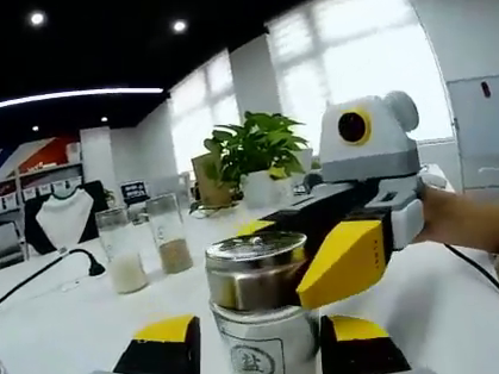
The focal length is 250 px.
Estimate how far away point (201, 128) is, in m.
3.65
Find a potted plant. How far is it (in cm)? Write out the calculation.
Location: (256, 149)
Opposite edges: (231, 185), (283, 115)
Size in pixels = sqrt((283 - 231)^2 + (185 - 115)^2) = 87 px
Actual size ≈ 32.6 cm
Depth = focal length * actual size / size in pixels = 250 * 32.6 / 87 = 93.7 cm
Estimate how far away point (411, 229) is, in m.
0.11
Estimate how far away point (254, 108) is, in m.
2.90
